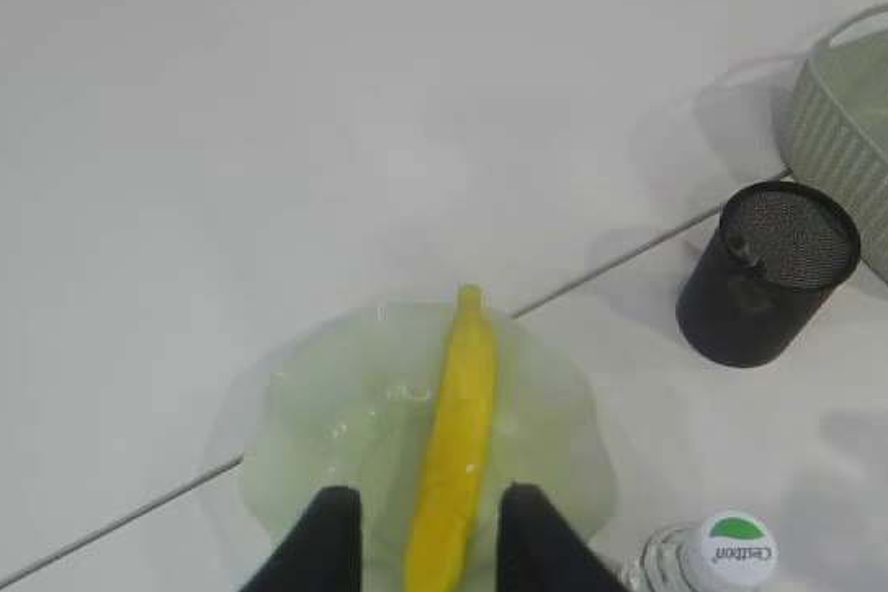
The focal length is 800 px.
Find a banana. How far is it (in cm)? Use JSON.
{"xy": [447, 452], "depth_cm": 49.7}
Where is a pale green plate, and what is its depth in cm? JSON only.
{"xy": [545, 391], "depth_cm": 51.6}
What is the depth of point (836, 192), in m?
0.594
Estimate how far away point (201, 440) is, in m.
0.542
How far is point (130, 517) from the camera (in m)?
0.519
